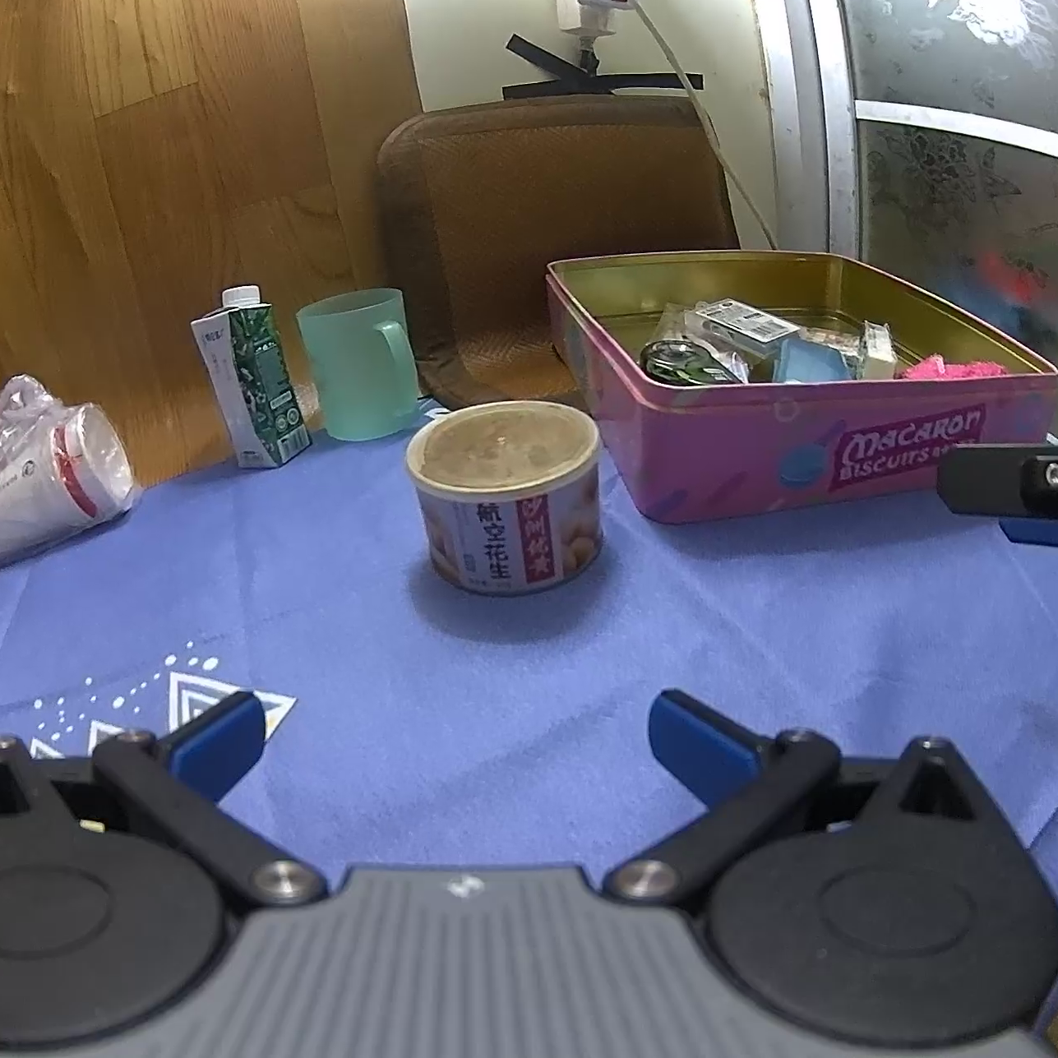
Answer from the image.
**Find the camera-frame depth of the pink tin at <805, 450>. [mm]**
Maybe 249mm.

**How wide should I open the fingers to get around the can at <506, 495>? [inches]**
It measures about 2.9in.

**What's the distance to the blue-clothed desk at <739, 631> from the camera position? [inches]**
It's 8.4in away.

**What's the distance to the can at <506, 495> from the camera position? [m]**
Approximately 0.228m.

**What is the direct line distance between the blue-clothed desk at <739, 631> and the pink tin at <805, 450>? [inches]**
I'd say 3.9in.

